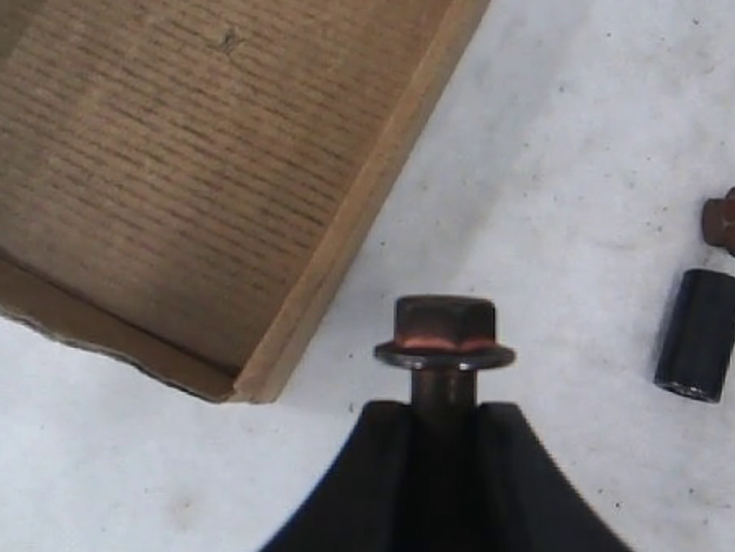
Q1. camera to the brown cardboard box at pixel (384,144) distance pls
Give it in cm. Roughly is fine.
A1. 20cm

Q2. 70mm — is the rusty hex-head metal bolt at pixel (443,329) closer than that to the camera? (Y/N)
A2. N

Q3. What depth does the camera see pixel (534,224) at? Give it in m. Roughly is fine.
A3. 0.24m

